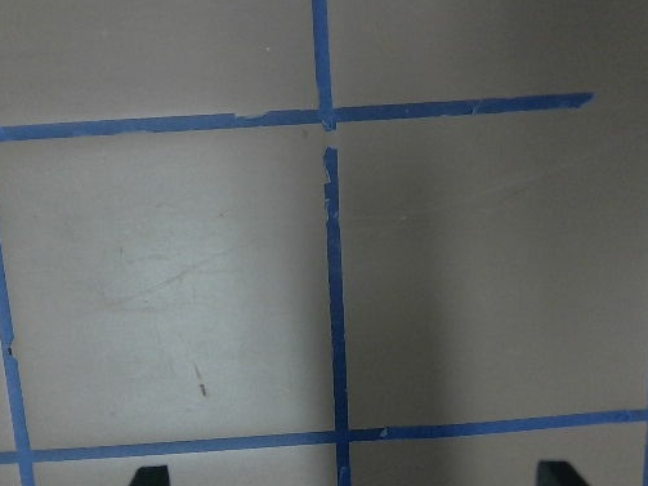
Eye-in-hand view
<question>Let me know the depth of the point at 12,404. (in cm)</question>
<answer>about 43.6 cm</answer>
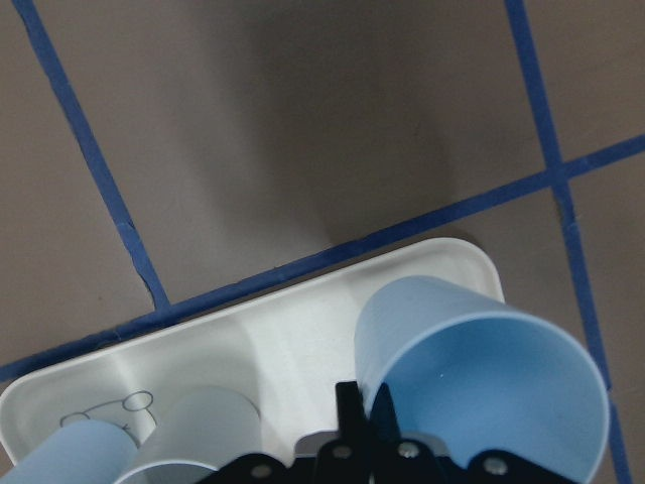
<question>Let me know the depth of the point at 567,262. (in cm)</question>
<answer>about 29.4 cm</answer>
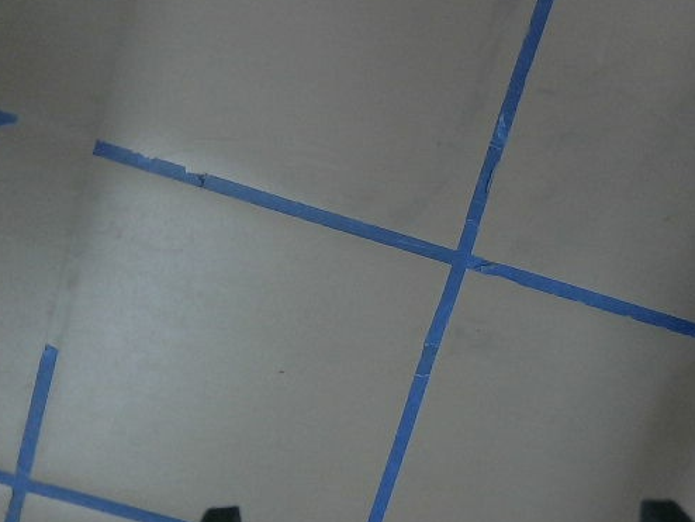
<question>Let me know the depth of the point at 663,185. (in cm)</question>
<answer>about 42.1 cm</answer>
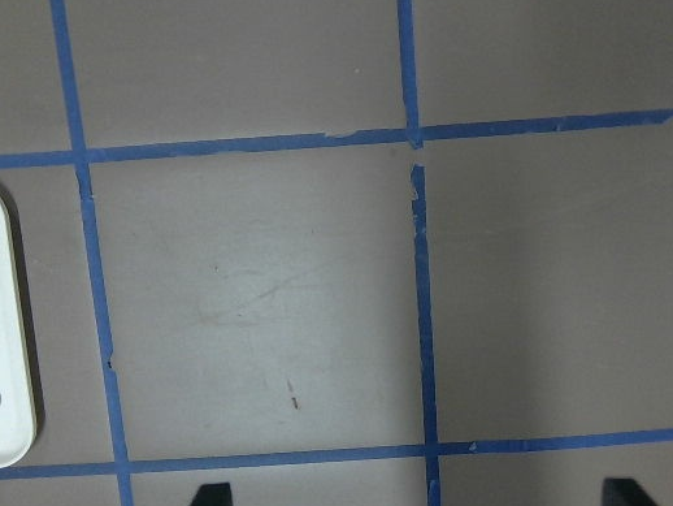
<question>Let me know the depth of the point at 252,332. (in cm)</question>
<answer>about 45.6 cm</answer>
